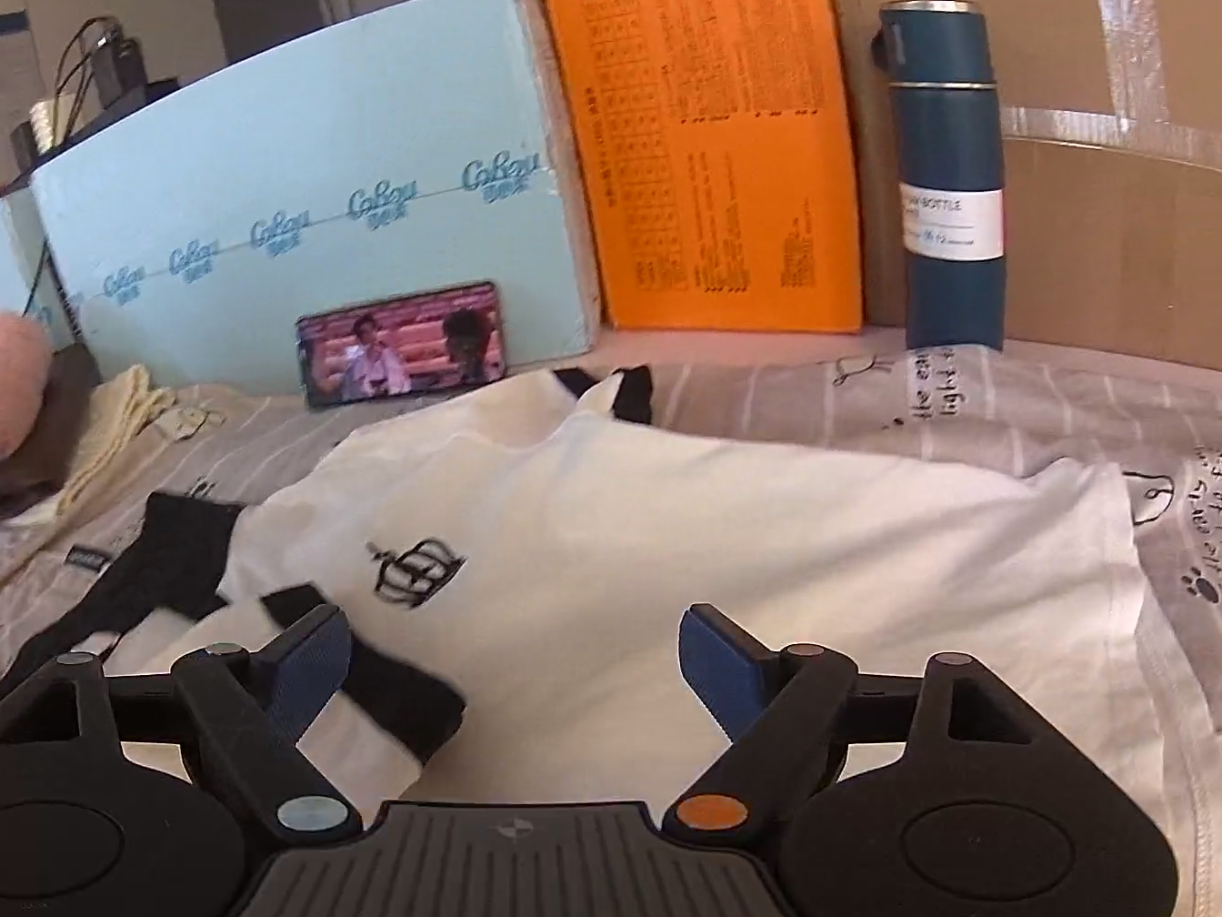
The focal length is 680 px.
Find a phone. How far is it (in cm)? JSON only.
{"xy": [424, 342], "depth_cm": 48.1}
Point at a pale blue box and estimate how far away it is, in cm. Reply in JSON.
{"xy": [394, 149], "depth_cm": 43.3}
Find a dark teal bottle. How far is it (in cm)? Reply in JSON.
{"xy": [939, 63], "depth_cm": 25.6}
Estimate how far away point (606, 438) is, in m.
0.30
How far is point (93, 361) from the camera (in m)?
0.56
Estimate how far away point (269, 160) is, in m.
0.45
